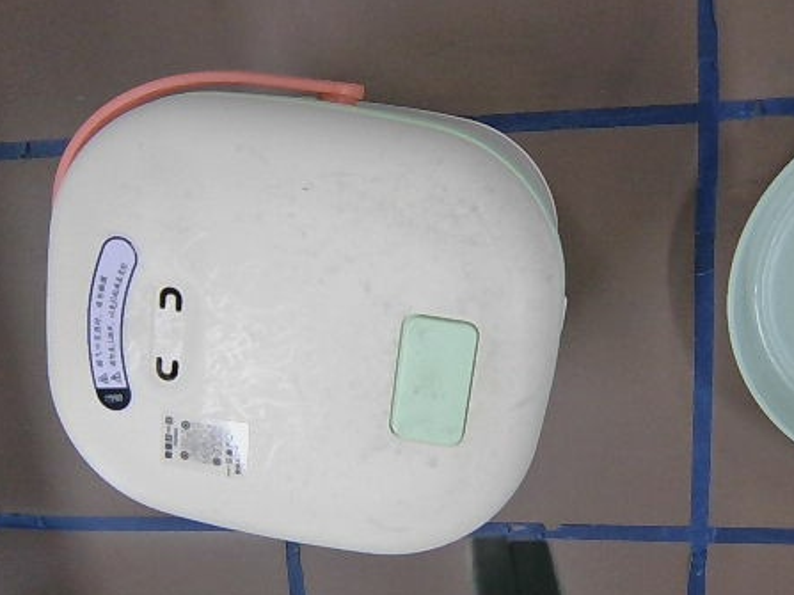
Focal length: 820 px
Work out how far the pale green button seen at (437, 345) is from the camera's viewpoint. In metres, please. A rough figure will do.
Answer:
around 0.28 m
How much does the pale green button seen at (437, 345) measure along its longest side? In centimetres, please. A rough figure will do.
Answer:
around 5 cm
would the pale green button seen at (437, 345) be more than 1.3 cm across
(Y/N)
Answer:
Y
